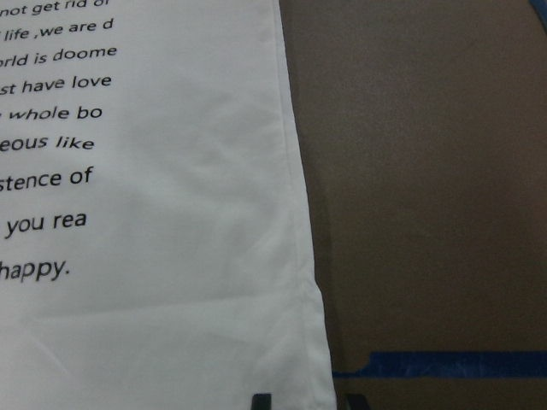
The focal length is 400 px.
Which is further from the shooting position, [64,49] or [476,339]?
[64,49]

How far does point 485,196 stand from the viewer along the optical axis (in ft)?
0.618

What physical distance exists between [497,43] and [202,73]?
0.170 m

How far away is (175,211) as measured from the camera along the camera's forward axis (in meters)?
0.189

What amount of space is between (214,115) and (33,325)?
0.130 metres

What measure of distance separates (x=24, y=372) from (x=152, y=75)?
16.0 centimetres

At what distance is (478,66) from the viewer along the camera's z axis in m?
0.221

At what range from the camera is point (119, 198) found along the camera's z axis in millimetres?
193

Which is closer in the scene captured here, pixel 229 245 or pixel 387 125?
pixel 229 245

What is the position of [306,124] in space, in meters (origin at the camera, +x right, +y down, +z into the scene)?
(0.017, -0.042, 0.211)

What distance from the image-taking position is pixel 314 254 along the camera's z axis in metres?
0.181

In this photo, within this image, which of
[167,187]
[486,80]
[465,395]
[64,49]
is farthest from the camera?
[64,49]

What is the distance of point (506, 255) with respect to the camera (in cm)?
17.6

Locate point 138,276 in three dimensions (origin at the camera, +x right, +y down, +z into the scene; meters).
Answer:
(-0.061, 0.032, 0.177)

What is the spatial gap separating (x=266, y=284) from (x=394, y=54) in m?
0.152

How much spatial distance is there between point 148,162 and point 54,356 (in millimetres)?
97

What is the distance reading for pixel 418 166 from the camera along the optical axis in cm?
19.7

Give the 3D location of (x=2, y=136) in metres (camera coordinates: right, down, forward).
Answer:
(-0.146, -0.036, 0.211)

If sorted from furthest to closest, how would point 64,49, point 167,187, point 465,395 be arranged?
point 64,49 → point 167,187 → point 465,395

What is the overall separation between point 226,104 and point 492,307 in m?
0.161

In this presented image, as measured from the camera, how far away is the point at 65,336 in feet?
0.551

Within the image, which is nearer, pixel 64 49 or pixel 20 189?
pixel 20 189

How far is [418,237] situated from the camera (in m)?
0.182
